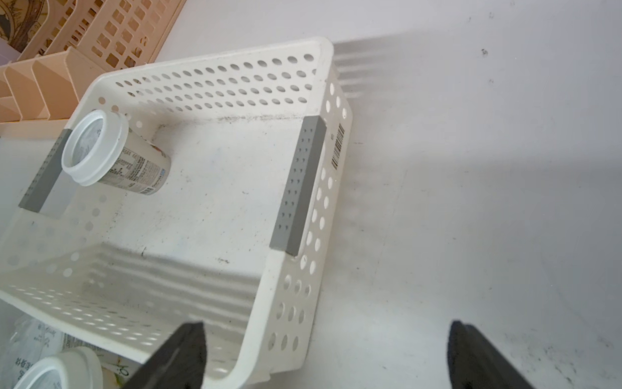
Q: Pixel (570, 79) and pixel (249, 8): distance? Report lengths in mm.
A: 386 millimetres
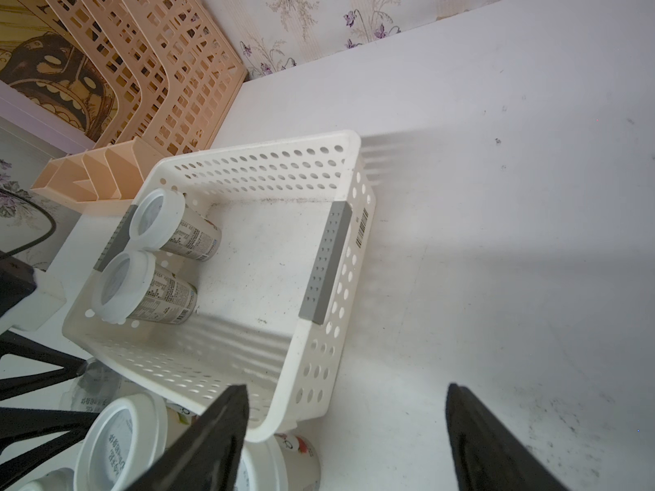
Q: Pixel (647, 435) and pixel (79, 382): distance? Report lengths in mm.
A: 411 millimetres
